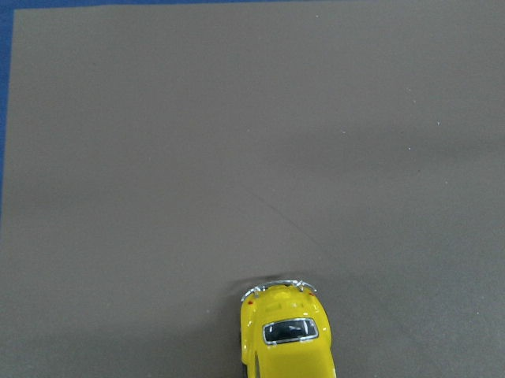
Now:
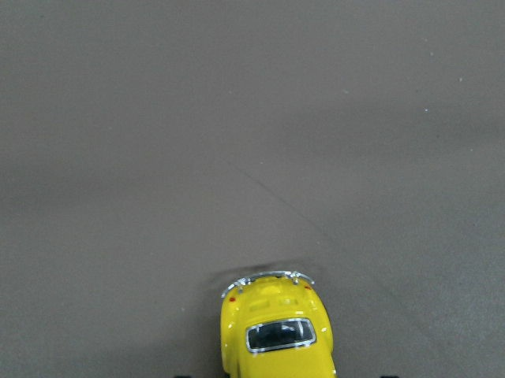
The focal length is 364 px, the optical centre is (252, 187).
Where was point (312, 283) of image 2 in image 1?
[315, 290]
